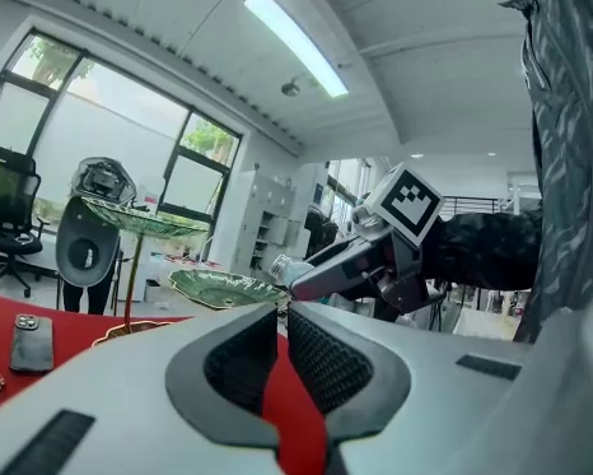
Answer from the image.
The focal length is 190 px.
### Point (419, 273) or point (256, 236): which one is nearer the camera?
point (419, 273)

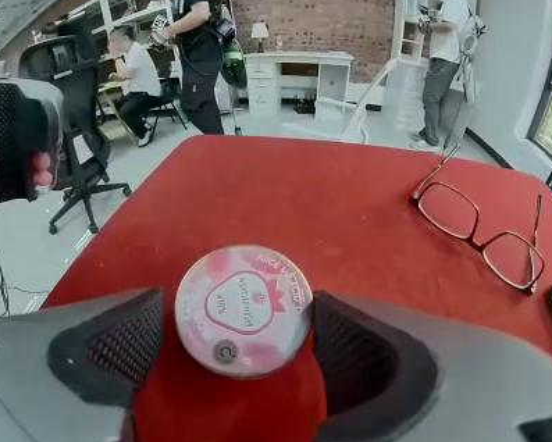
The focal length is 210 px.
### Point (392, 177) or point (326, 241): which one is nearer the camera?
point (326, 241)

